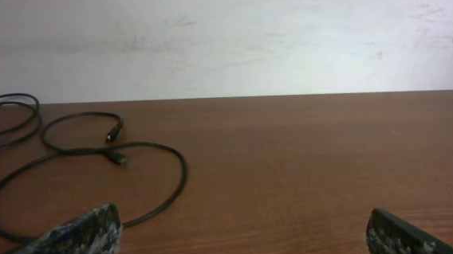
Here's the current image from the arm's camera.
From the end effector fingertips to the small plug located at [116, 158] it is three hundred sixty-nine millimetres.
